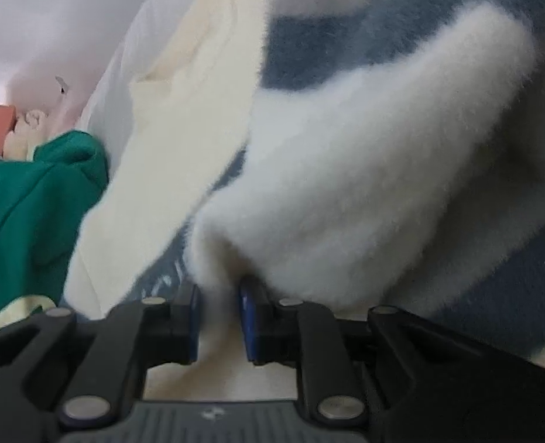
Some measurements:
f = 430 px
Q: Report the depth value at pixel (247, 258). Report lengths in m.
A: roughly 0.120 m
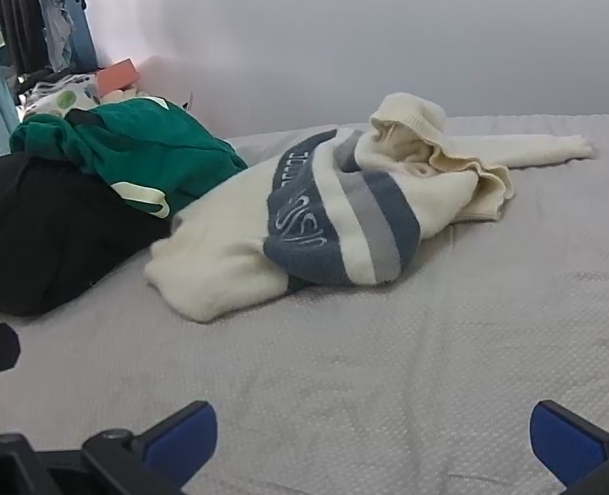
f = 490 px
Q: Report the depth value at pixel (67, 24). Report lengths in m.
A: roughly 1.631 m
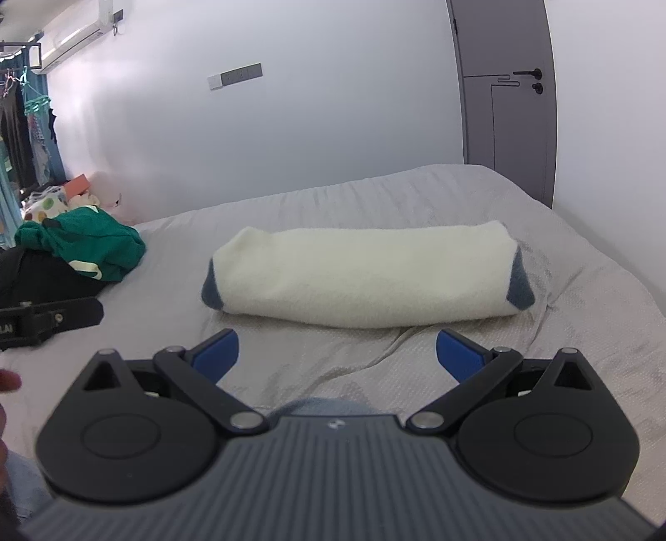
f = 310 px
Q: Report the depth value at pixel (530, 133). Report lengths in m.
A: roughly 1.218 m
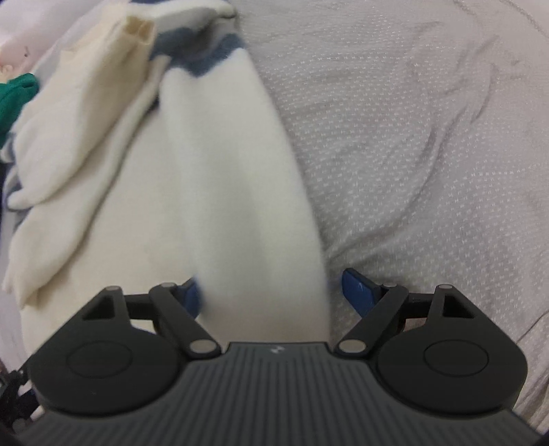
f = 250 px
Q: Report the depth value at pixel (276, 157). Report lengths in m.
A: roughly 0.163 m
